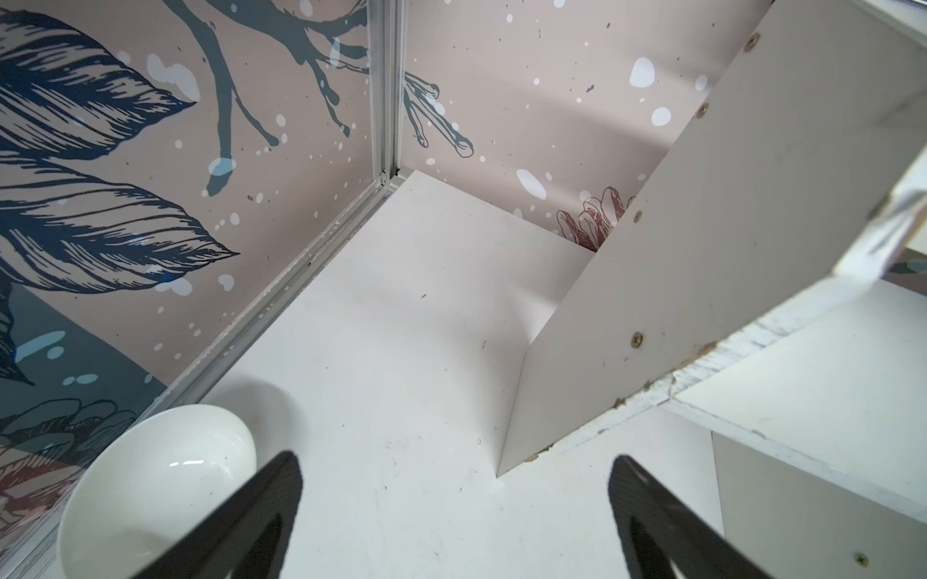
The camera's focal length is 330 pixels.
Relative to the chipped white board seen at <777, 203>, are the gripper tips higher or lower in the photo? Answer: lower
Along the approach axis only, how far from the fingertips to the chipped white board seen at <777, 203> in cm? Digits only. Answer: 4.6
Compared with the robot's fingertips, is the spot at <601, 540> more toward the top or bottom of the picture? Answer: bottom
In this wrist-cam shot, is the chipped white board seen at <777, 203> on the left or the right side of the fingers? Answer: right
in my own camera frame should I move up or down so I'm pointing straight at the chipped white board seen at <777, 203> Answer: up
